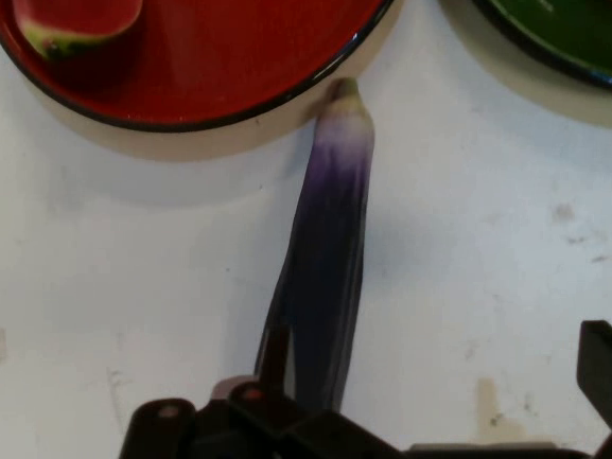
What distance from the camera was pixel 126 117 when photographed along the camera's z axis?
327 millimetres

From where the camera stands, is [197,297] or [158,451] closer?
[158,451]

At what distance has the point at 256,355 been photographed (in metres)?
0.328

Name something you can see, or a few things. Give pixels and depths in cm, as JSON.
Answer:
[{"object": "eggplant", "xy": [330, 284], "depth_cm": 28.7}, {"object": "red plate", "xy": [241, 72], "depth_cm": 35.0}, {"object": "watermelon slice", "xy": [75, 13], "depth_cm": 32.2}, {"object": "green plate", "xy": [547, 31], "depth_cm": 30.5}]

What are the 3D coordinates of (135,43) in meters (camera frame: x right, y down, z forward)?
(-0.096, -0.105, 0.366)

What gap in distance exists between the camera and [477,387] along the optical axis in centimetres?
30.2

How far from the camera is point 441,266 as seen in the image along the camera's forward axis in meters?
0.315

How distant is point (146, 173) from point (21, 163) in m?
0.078

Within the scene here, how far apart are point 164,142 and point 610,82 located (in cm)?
22.6

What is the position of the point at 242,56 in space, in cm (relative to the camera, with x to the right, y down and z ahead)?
(-3.5, -9.5, 35.2)

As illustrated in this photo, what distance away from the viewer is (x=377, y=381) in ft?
1.026

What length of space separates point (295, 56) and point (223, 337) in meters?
0.154

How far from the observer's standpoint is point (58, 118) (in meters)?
0.375

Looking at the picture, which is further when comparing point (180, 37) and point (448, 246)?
point (180, 37)

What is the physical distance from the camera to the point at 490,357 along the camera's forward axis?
0.303 m

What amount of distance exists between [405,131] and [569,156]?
0.079m

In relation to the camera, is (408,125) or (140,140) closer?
(408,125)

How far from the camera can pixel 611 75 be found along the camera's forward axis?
0.285m
